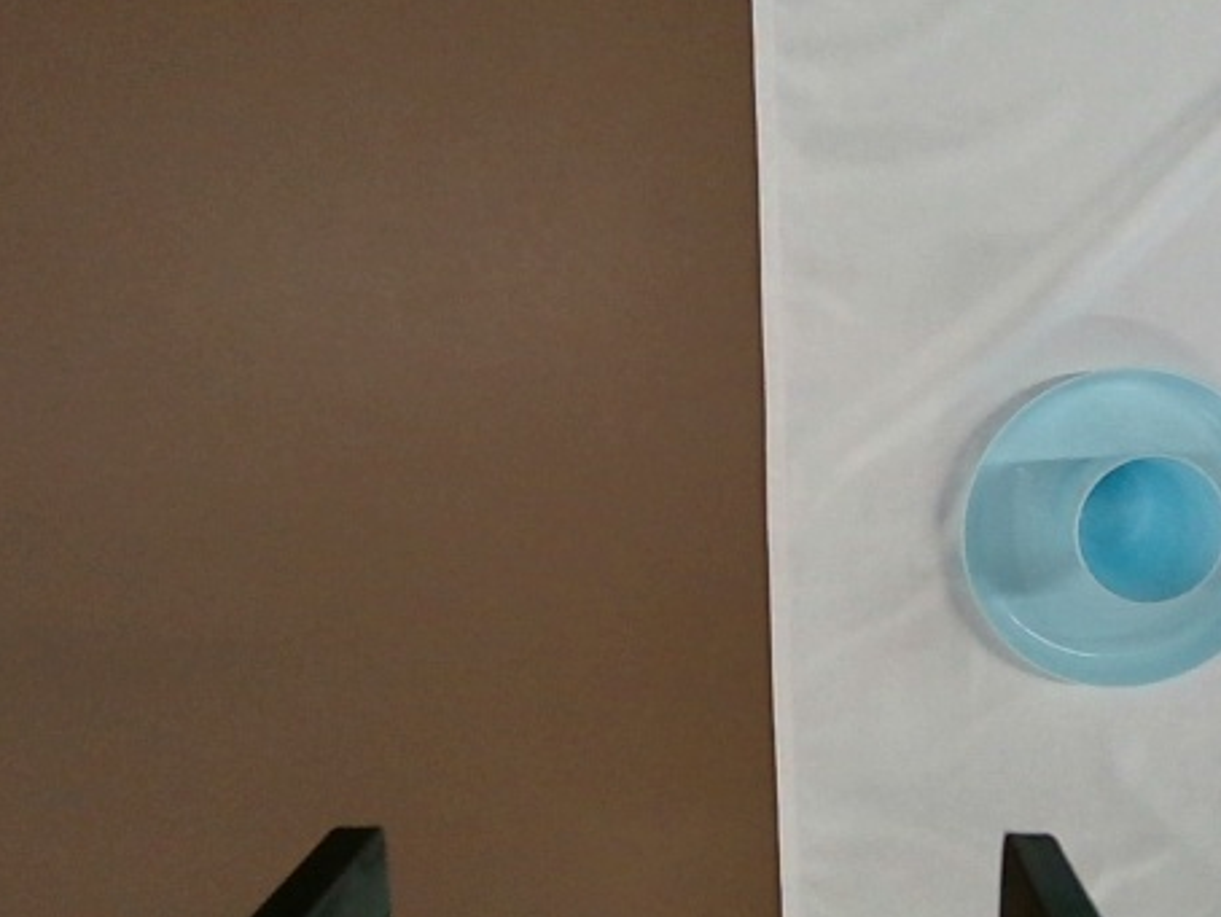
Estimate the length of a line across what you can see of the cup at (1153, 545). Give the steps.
True size ≈ 8.1 cm
Edges: (1153, 458), (1153, 601)
Apparent size = 601 − 458 = 143 px
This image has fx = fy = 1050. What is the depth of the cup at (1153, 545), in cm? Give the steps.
Depth = focal length × true size ÷ apparent size = 1050 × 8.1 ÷ 143 = 59.5 cm
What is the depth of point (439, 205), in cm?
58.6
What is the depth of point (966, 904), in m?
0.645
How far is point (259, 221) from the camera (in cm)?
58.9
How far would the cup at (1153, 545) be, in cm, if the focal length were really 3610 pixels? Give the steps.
Depth = focal length × true size ÷ apparent size = 3610 × 8.1 ÷ 143 = 204.5 cm
